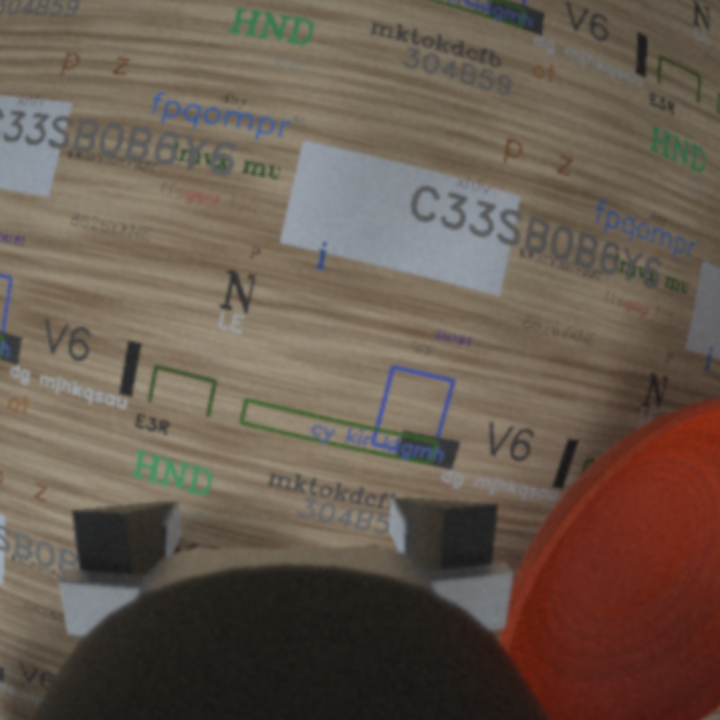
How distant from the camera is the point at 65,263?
185mm

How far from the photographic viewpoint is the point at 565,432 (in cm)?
21.2

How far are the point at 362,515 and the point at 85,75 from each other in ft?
0.661

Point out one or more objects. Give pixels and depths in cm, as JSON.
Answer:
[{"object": "bowl", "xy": [670, 573], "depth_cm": 22.6}]

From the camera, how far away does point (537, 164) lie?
196 mm

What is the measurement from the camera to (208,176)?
0.609 ft

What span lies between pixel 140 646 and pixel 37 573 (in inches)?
8.14

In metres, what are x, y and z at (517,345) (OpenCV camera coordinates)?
(0.060, -0.005, 0.205)

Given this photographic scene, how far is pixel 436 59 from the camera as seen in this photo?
186 mm

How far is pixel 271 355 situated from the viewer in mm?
197

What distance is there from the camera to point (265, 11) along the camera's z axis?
178 millimetres

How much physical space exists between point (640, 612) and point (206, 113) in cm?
28.7

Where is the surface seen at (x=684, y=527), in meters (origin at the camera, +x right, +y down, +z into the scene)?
(0.152, 0.078, 0.222)

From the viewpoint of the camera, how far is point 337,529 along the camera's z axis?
0.210 metres
